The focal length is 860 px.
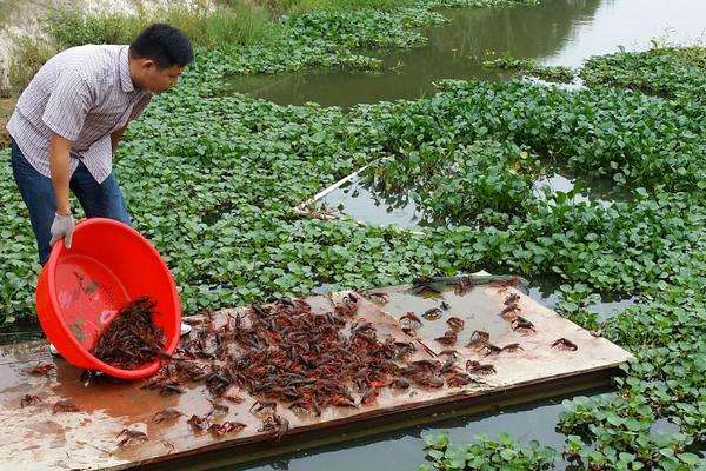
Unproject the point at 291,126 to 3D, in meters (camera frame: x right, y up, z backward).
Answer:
(-0.66, 1.15, -9.11)

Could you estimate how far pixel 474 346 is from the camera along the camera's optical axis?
494cm

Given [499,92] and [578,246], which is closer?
[578,246]

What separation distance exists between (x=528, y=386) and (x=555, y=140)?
4759mm

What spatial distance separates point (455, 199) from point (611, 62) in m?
6.93

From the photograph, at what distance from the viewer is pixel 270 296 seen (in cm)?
579

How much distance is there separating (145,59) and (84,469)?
75.2 inches

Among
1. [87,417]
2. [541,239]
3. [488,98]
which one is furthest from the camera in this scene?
[488,98]

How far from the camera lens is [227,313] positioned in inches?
203

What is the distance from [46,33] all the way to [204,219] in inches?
241

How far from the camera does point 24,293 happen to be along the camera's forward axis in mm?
5582

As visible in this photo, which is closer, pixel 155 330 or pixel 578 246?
pixel 155 330

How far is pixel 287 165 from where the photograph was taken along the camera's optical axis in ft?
26.6

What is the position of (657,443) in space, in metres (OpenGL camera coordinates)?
(1.47, -1.00, -4.15)

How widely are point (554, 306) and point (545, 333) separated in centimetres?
89

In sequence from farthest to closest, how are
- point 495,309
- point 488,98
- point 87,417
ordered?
1. point 488,98
2. point 495,309
3. point 87,417

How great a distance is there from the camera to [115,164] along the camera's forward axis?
773 centimetres

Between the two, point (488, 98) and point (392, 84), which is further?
point (392, 84)

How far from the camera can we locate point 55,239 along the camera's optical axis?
423cm

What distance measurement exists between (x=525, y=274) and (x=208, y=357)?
2660 mm

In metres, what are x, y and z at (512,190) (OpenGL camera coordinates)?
(1.35, 0.38, -7.29)

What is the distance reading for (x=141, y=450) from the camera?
3.94 meters

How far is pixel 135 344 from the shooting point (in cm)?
450
